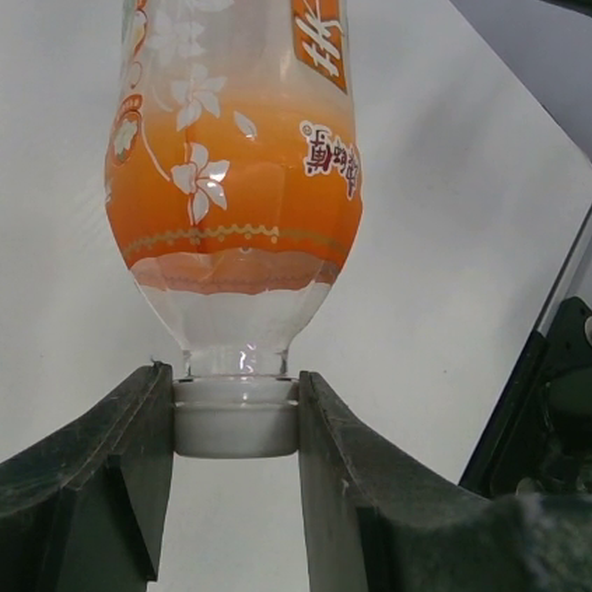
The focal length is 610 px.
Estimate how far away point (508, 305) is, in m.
0.482
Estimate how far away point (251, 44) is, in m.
0.131
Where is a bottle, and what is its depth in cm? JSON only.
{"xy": [231, 154], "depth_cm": 12.6}
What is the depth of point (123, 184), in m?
0.136
